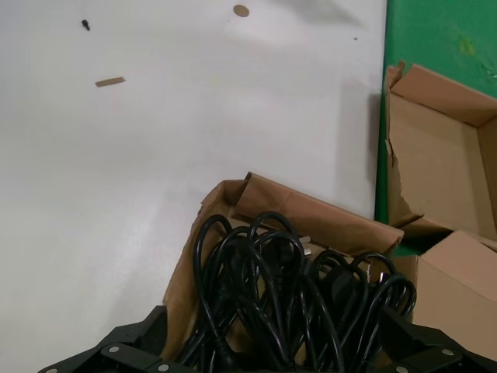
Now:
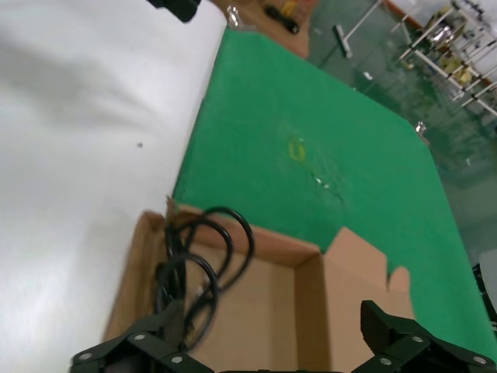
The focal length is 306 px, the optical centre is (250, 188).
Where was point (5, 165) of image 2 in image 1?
[290, 44]
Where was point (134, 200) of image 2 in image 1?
[362, 71]
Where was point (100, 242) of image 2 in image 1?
[350, 93]
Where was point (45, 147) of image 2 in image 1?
[305, 35]
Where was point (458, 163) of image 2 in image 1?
out of view
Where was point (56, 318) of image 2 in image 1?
[339, 128]
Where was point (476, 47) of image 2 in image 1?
out of view
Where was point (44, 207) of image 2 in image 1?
[316, 69]
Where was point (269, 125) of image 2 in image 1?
[441, 27]
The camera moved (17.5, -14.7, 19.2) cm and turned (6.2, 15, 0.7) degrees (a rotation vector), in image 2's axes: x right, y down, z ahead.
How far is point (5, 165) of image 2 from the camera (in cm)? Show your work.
Match in image 1: (290, 44)
Lens distortion: small
Without the rotation = (290, 44) rotated by (-6.2, -15, -0.7) degrees = (208, 83)
Disparity in x = 208 − 5 = 203 px
Pixels from centre = 208 − 250 = -42 px
Depth = (focal length × move right − pixels from centre × move ahead) / disparity = (306 × 17.5 − (-42) × 19.2) / 203 = (5355 − (-806.4)) / 203 = 6161.4 / 203 = 30.4 cm
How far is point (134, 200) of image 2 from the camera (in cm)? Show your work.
Match in image 1: (362, 71)
Lens distortion: small
Without the rotation = (362, 71) rotated by (-6.2, -15, -0.7) degrees = (274, 112)
Disparity in x = 274 − 134 = 140 px
Pixels from centre = 274 − 250 = 24 px
Depth = (focal length × move right − pixels from centre × move ahead) / disparity = (306 × 17.5 − 24 × 19.2) / 140 = (5355 − 460.8) / 140 = 4894.2 / 140 = 35.0 cm
